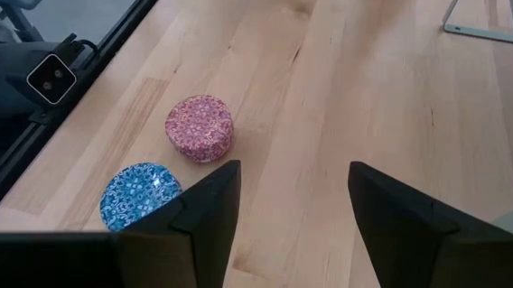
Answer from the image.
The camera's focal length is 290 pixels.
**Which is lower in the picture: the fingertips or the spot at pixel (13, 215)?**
The spot at pixel (13, 215).

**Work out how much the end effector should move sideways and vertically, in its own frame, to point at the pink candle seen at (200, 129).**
7.5 centimetres left / 4.4 centimetres down.

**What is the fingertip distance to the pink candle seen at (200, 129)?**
Roughly 17.7 centimetres.

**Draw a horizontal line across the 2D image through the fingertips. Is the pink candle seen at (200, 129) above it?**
Yes.

